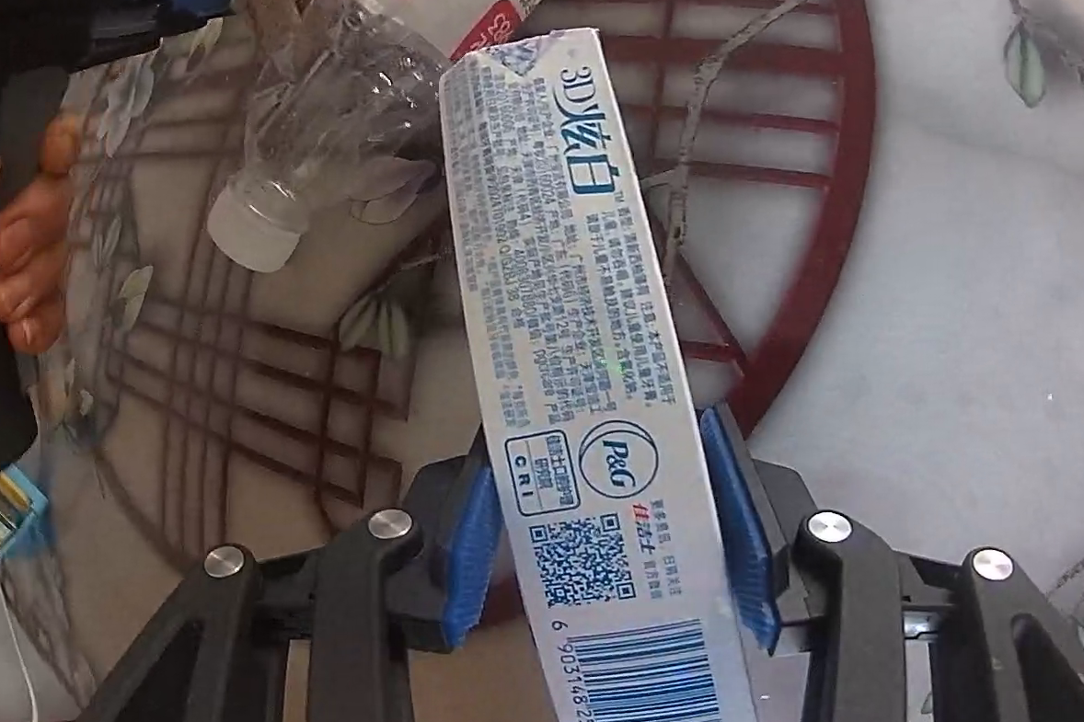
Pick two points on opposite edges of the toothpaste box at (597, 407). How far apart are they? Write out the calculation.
Real size ≈ 3.5 cm
Opposite edges: (485, 434), (689, 386)
Size in pixels = √((689 - 485)² + (434 - 386)²) = 210 px
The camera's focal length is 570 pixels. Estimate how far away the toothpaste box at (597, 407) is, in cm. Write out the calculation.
Depth = focal length · real size / size in pixels = 570 · 3.5 / 210 = 9.5 cm
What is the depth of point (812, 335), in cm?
13.3
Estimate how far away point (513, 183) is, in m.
0.101
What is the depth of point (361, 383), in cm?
15.6
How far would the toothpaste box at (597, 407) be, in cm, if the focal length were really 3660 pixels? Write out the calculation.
Depth = focal length · real size / size in pixels = 3660 · 3.5 / 210 = 61.0 cm
